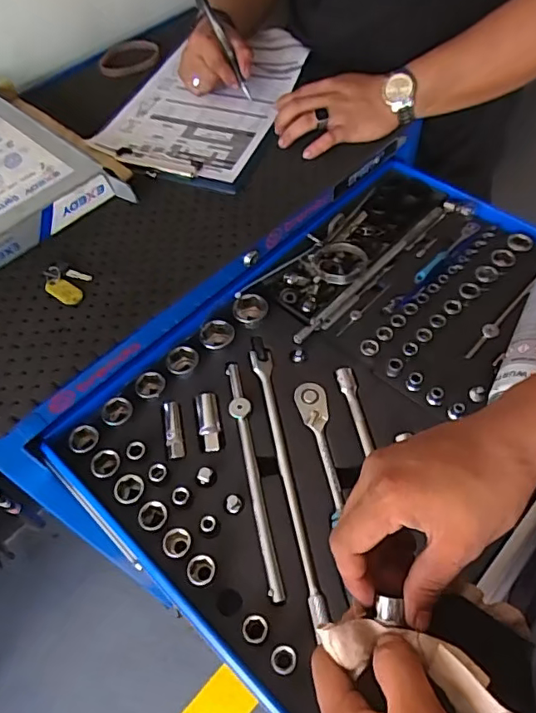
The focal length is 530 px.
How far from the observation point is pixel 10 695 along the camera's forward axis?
3.931 feet

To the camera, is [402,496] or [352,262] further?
[352,262]

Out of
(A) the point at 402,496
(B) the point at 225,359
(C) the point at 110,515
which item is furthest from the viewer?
(B) the point at 225,359

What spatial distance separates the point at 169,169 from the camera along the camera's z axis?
65.4 cm

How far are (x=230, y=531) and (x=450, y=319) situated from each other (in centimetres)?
33.1

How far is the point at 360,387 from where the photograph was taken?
1.864ft

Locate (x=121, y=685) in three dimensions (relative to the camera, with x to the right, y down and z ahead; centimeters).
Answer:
(-32.9, 74.1, 120.8)

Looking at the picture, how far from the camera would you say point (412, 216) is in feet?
2.343

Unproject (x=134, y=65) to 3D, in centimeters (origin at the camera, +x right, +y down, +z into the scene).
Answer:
(-19.5, -42.5, 77.9)

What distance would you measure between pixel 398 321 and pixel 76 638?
1.140 m

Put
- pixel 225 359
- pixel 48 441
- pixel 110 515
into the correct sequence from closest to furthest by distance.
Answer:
1. pixel 110 515
2. pixel 48 441
3. pixel 225 359

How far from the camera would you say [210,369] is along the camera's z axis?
1.939 feet

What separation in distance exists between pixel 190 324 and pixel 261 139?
0.880ft

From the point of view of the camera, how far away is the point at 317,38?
0.757 metres

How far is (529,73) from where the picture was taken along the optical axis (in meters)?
0.622

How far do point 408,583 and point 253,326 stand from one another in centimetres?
35.8

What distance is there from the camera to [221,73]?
2.268 feet

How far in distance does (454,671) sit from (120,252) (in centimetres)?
48.8

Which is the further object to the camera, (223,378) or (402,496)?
(223,378)

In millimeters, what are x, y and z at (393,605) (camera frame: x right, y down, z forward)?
(75, 149, 320)

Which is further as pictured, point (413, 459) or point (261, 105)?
point (261, 105)

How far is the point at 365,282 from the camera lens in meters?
0.642

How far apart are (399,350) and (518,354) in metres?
0.120
